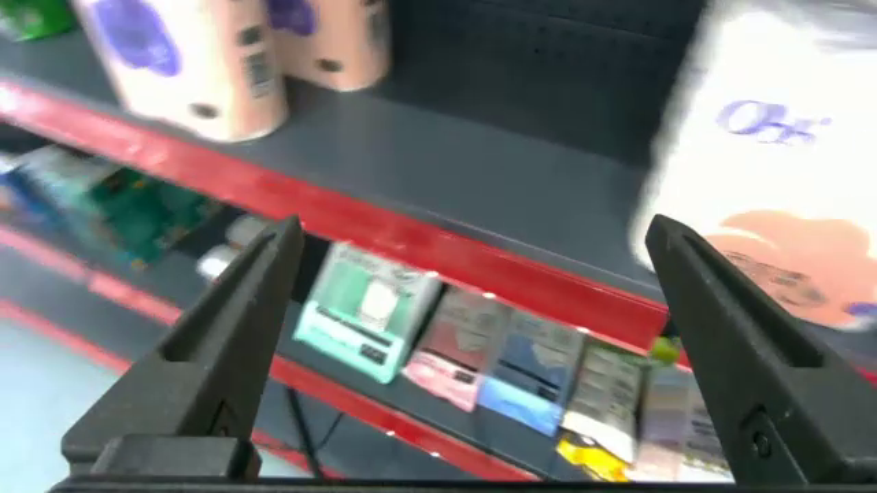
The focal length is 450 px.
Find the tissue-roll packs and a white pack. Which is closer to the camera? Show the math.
Tissue-roll packs: at (192, 62), depth ≈ 34.7 cm
White pack: at (781, 151), depth ≈ 21.9 cm
Compare the depths: 21.9 < 34.7
Closer: white pack
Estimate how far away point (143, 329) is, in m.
1.15
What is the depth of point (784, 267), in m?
0.26
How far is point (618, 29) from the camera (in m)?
0.46
